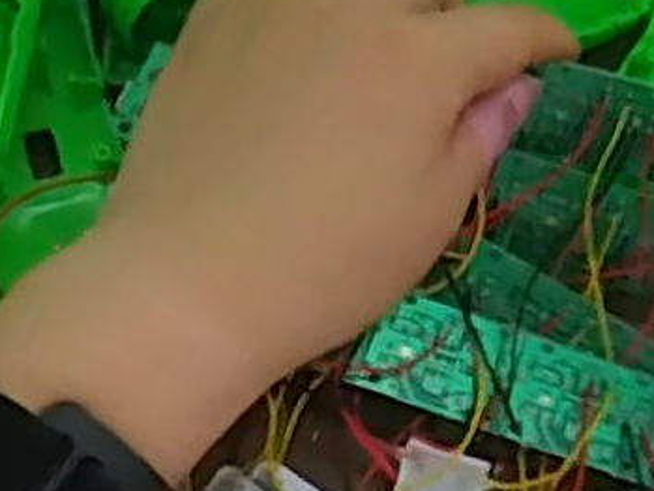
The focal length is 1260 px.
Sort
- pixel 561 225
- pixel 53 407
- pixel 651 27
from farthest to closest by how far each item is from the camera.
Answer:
pixel 651 27 → pixel 561 225 → pixel 53 407

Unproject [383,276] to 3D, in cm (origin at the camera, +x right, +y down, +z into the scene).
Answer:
(1.2, 0.7, 27.3)

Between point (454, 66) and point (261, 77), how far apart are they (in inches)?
1.69

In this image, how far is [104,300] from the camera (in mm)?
246

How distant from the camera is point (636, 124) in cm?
32.5

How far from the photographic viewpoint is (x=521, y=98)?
1.022ft

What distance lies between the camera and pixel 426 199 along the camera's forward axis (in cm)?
27.9

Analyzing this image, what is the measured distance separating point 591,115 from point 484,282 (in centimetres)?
5.3

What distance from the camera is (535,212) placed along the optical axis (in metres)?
0.328

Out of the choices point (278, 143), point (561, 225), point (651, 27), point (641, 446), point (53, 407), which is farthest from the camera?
point (651, 27)

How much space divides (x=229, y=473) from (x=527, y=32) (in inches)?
4.95

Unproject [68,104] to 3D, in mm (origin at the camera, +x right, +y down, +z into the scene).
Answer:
(-70, -38, 343)

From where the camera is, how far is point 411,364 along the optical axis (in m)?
0.297

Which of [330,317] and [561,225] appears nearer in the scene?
[330,317]

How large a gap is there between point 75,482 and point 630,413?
137mm

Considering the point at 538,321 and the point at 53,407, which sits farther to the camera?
the point at 538,321

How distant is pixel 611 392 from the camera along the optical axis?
0.297 metres

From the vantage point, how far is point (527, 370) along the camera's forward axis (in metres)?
0.299

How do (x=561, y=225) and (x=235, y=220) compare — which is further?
(x=561, y=225)

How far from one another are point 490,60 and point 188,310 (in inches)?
3.68

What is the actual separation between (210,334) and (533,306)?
0.314 ft

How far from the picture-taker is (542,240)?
0.327 m

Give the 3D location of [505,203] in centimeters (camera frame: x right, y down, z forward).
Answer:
(4.6, -1.1, 32.4)
